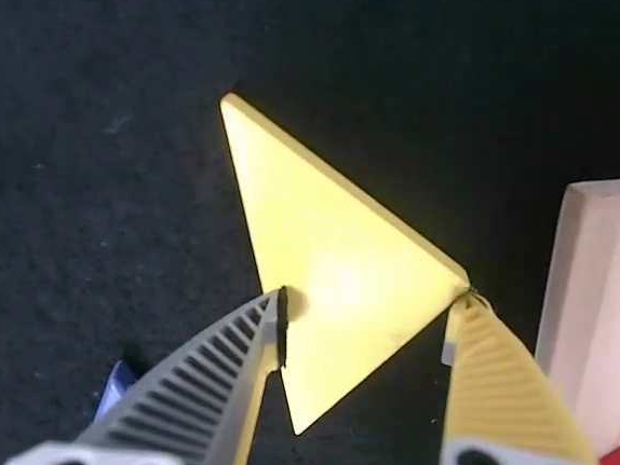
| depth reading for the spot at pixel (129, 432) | 0.081 meters. |
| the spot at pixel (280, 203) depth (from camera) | 0.105 meters. |
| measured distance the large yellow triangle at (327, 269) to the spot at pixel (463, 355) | 0.034 meters. |
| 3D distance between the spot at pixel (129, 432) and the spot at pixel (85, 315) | 0.052 meters. |
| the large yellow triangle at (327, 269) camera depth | 0.112 meters. |
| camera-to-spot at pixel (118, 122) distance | 0.099 meters. |
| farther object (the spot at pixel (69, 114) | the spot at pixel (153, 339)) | The spot at pixel (153, 339). |
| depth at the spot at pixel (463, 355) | 0.099 meters. |
